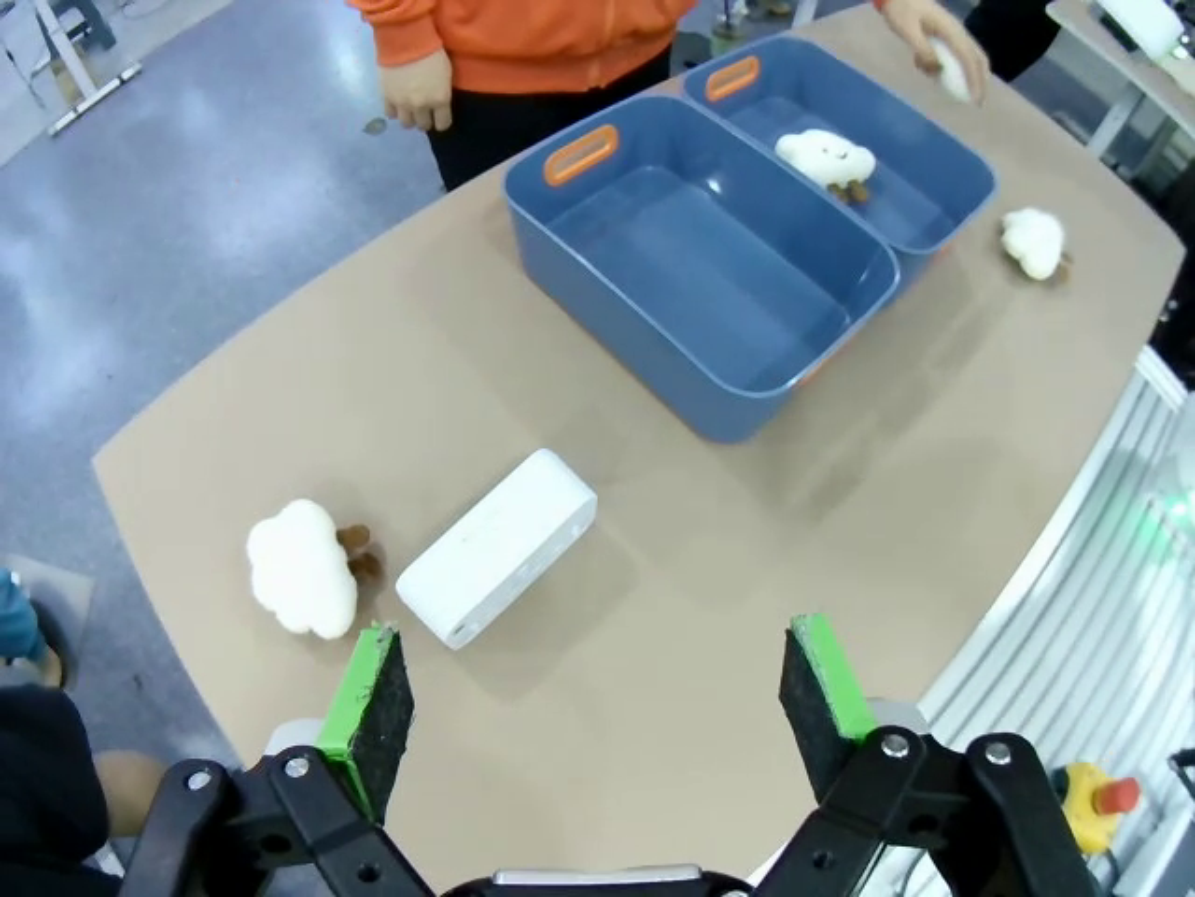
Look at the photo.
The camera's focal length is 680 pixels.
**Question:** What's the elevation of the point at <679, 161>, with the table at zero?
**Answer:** 1.1 inches.

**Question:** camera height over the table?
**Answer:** 18.4 inches.

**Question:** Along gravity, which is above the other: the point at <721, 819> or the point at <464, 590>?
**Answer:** The point at <464, 590>.

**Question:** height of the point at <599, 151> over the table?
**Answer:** 2.3 inches.

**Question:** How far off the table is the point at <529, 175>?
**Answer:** 2.9 inches.

